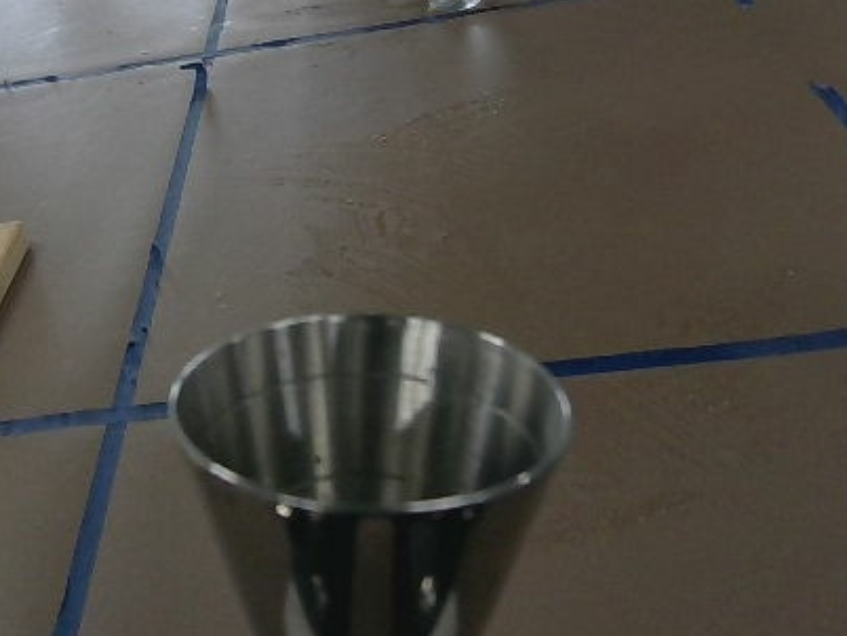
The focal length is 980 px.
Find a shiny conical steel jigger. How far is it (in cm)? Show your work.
Pixel: (390, 561)
Edge pixels: (211, 511), (532, 511)
Span in the image = 532 - 211 = 321 px
Real span: about 5.7 cm
Depth = focal length * real span / span in the image = 980 * 5.7 / 321 = 17.4 cm
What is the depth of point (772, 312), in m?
0.441
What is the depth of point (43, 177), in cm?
67.0
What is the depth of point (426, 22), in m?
0.758
